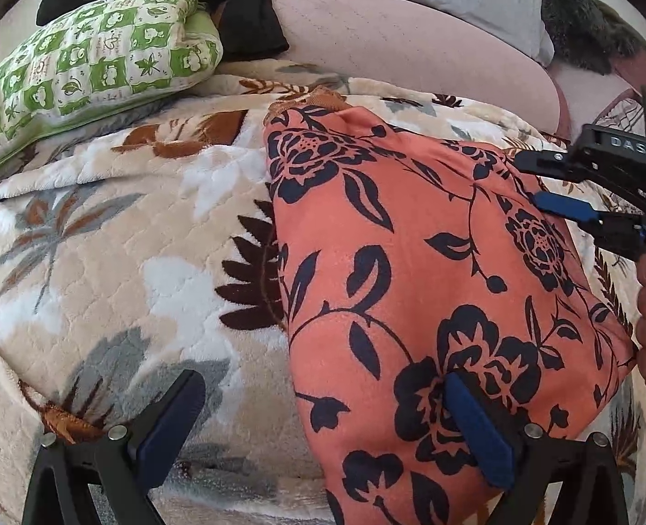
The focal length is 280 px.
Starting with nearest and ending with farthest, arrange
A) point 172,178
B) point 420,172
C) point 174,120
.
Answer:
1. point 420,172
2. point 172,178
3. point 174,120

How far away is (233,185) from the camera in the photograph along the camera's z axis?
200 millimetres

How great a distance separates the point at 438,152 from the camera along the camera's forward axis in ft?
0.643

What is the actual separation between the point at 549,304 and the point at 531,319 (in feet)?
0.083

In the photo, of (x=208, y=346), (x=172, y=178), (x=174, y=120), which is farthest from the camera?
(x=174, y=120)

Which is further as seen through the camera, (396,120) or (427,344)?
(396,120)

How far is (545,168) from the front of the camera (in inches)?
5.37

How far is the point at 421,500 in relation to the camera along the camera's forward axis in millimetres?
60

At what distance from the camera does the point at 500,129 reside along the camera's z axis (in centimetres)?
37.7

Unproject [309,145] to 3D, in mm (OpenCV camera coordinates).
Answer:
(-8, -68, 153)

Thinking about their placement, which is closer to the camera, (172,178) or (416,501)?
(416,501)

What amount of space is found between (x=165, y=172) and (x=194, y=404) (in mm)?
184

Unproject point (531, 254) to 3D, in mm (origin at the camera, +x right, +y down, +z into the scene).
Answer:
(128, -8, 140)

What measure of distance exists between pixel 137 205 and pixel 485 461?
24.8 cm

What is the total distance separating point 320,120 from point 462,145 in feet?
0.422

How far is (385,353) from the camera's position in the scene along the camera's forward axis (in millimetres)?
88

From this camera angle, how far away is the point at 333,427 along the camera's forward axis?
0.259 feet

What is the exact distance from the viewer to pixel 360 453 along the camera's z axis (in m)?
0.072

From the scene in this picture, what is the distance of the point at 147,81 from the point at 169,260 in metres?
0.230

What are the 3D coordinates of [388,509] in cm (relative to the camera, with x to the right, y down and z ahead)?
(2.0, 7.4, 6.0)

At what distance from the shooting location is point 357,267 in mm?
105

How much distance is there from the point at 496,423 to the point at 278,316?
113 millimetres

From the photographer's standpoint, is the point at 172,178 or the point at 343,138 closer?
the point at 343,138
